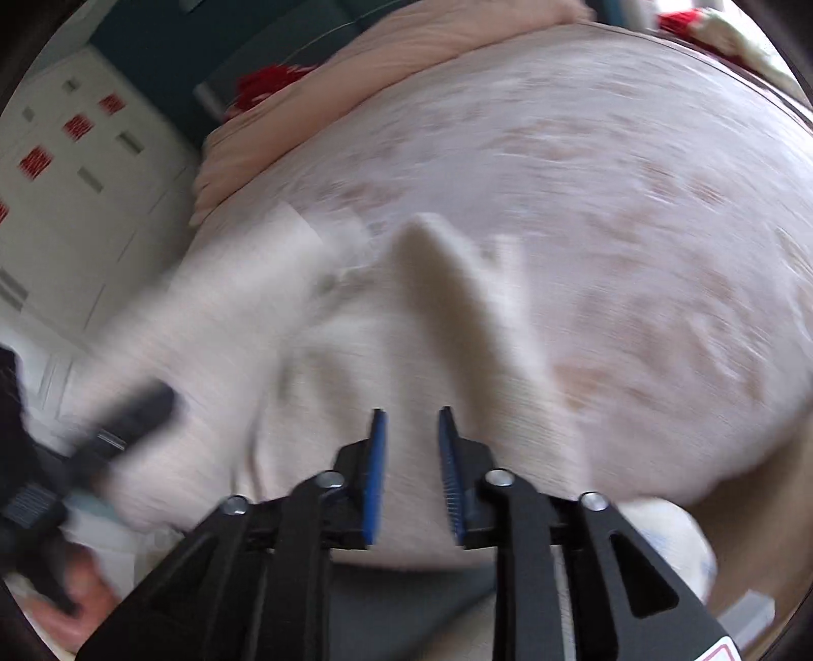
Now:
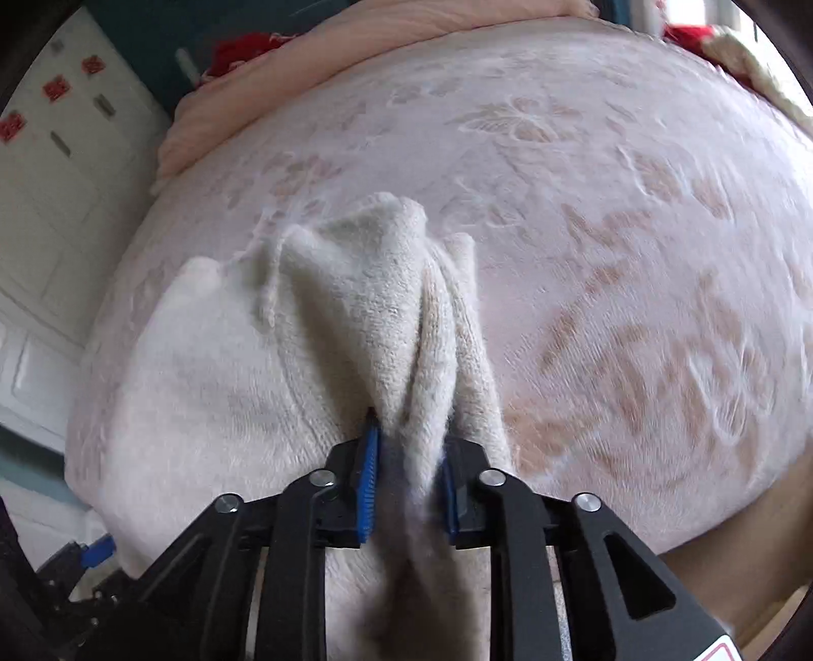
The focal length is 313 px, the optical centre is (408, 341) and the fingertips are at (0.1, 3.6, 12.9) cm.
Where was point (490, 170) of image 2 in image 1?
[523, 188]
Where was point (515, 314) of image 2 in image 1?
[554, 297]
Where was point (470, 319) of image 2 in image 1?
[516, 307]
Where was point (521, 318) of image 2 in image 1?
[559, 299]
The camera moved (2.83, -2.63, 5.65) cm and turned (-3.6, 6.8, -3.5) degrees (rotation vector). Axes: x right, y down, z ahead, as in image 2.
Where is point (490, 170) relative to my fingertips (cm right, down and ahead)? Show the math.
Match in image 1: (523, 188)
Lens distortion: too large to triangulate
Depth by eye ≈ 24.0 cm
Right of the camera ≈ 7.3 cm
Down from the camera ≈ -15.1 cm
From the fingertips = (right, down, depth) - fingertips = (7.3, -15.1, 24.0) - (0.1, 3.6, 12.9) = (7.2, -18.7, 11.1) cm
Would the fingertips close on that exact spot? no
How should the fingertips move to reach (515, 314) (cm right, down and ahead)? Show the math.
Match in image 1: (554, 297)
Lens distortion: too large to triangulate
Depth by eye ≈ 17.8 cm
Right of the camera ≈ 6.4 cm
Down from the camera ≈ -1.6 cm
From the fingertips = (right, down, depth) - fingertips = (6.4, -1.6, 17.8) - (0.1, 3.6, 12.9) = (6.3, -5.2, 4.9) cm
Would the fingertips close on that exact spot? no
